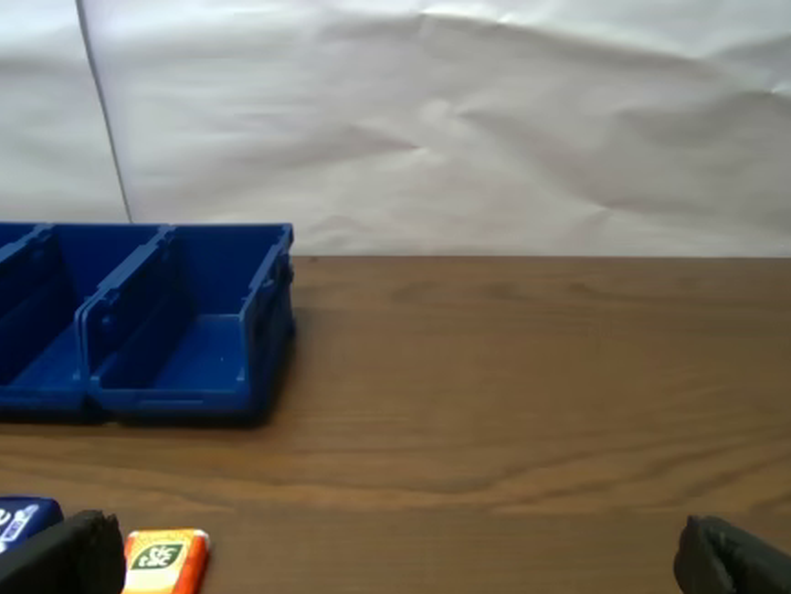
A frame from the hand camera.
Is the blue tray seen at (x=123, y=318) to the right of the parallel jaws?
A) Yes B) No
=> B
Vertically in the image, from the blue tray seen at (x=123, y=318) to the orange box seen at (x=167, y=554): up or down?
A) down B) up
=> A
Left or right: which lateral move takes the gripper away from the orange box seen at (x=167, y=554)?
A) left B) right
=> B
